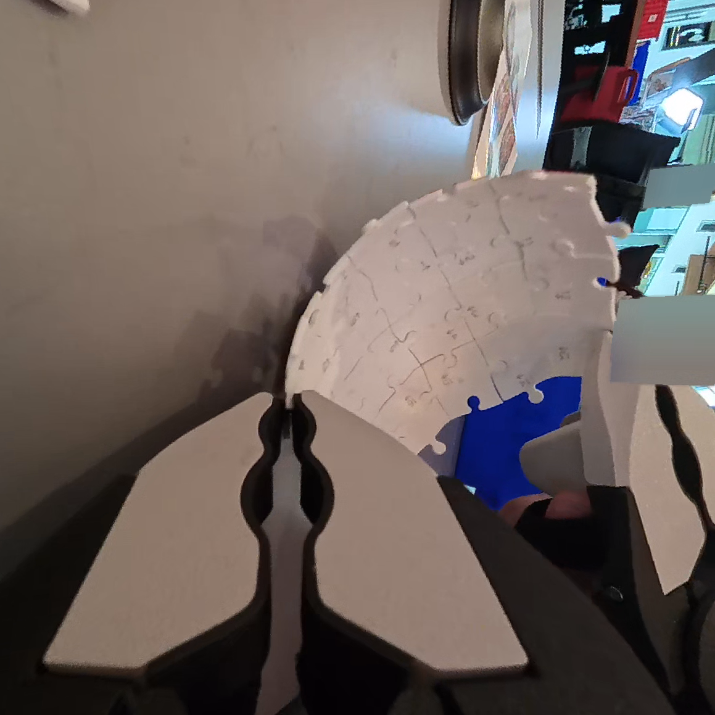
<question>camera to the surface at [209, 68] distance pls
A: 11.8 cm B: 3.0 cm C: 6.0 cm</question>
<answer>A</answer>
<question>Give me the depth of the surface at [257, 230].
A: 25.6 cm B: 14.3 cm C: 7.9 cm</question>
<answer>B</answer>
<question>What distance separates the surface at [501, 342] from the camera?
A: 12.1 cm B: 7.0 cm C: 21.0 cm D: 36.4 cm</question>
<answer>C</answer>
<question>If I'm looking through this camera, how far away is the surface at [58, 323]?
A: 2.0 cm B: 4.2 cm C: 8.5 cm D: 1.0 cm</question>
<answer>C</answer>
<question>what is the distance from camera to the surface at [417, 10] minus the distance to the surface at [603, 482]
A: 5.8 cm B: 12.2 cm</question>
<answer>A</answer>
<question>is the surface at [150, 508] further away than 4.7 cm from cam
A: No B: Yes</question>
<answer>B</answer>
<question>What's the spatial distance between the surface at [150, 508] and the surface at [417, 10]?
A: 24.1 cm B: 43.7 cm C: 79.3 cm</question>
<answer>A</answer>
